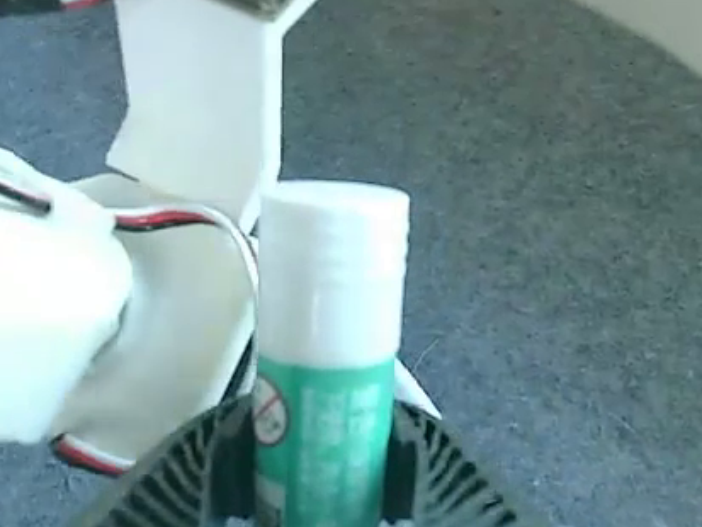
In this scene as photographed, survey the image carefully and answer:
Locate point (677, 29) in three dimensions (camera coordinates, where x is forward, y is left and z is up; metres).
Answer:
(0.503, -0.214, 0.153)

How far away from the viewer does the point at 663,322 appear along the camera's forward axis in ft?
1.340

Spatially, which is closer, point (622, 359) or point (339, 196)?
point (339, 196)

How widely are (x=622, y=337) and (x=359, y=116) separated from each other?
0.219m

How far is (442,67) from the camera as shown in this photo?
0.525m

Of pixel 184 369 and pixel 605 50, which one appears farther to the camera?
pixel 605 50

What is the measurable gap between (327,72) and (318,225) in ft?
1.464

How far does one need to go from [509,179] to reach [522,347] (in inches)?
4.50

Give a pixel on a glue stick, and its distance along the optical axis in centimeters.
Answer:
(325,371), 10.8 centimeters

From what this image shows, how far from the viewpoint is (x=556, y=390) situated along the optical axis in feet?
1.288

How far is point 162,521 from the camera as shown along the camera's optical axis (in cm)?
9.5

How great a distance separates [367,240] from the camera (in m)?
0.105

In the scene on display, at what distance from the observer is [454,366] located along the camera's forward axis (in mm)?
404

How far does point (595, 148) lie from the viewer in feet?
1.561

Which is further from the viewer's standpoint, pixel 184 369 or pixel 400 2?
pixel 400 2

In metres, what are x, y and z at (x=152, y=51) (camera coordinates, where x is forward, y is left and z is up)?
(0.143, 0.037, 0.039)

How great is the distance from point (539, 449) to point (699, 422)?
80 mm

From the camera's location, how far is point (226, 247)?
0.148 meters
